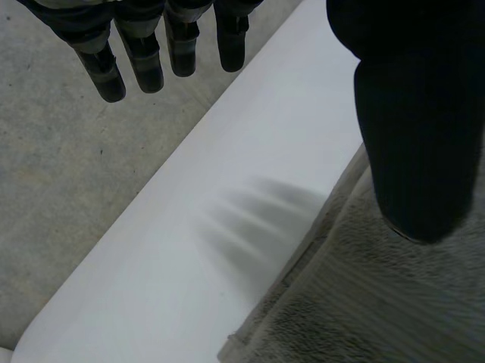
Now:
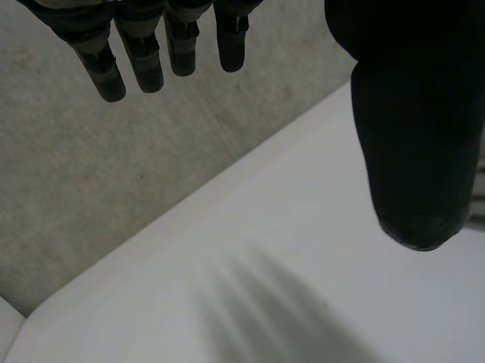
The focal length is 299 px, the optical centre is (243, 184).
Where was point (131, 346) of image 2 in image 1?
out of view
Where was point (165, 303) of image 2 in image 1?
[180, 308]
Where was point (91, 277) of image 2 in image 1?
[76, 286]
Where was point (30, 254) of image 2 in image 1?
out of view
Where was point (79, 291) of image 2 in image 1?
[67, 306]
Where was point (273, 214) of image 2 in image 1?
[287, 158]
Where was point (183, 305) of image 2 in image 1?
[206, 308]
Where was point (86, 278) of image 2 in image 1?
[70, 288]
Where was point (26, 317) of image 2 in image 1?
[12, 349]
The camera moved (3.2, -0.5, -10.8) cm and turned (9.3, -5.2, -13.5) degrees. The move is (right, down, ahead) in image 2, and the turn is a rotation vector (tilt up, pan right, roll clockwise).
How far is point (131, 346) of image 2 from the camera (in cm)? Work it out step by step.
Same point in image 1: out of view, so can't triangulate
Depth by eye ~ 32.4 cm
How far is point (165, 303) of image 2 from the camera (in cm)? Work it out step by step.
Same point in image 1: (180, 308)
Lens distortion: small
With the camera's turn undone = (180, 308) rotated by (-9.3, 5.2, 13.5) degrees = (169, 349)
Shift in y = 349 - 303 = 46 px
Pixels from centre = 349 - 184 = 165 px
Depth = (focal length * move down - pixels from centre * move ahead) / shift = (299 * (-0.5) - 165 * (-10.8)) / 46 = (-149.5 - (-1782)) / 46 = 1632.5 / 46 = 35.5 cm
